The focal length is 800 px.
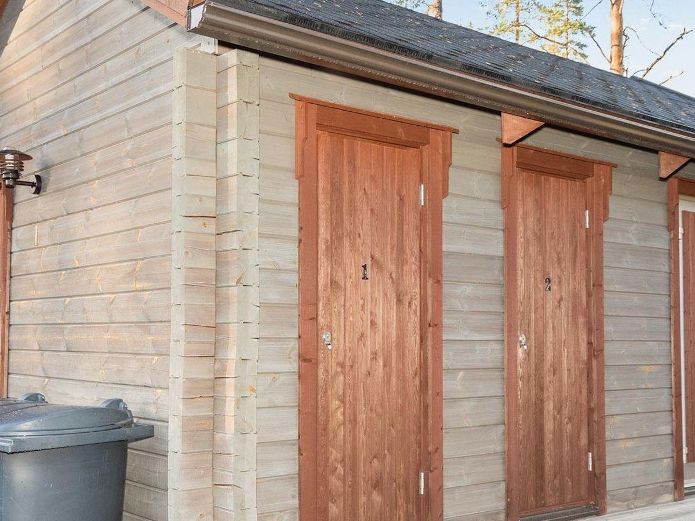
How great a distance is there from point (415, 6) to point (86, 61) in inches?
606

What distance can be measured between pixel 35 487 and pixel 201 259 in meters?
1.15

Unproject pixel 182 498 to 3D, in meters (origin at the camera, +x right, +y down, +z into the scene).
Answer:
(-0.68, 0.98, 3.24)

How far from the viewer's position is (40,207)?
4.80 meters

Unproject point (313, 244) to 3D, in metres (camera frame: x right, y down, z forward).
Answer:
(-0.16, -0.07, 3.73)

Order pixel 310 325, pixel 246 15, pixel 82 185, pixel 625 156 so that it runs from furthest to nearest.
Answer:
pixel 625 156 → pixel 82 185 → pixel 310 325 → pixel 246 15

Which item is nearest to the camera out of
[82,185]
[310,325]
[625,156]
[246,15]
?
[246,15]

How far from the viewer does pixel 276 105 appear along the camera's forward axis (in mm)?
3645

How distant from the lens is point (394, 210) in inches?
162

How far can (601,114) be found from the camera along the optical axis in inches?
179

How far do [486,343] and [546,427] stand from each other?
0.76 m

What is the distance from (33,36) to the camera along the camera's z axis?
511 centimetres

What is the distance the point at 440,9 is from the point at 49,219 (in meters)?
10.6

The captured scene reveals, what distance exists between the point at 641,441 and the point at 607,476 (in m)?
0.41

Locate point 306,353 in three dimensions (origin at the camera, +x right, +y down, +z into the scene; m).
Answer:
(-0.19, 0.43, 3.64)

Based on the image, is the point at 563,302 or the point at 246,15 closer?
the point at 246,15

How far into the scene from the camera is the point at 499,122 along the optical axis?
464 cm

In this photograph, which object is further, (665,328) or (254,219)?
(665,328)

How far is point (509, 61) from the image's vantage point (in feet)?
15.9

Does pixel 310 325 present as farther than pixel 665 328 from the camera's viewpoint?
No

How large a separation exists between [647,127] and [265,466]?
3016 mm

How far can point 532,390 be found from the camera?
4.71m

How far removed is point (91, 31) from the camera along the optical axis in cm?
449
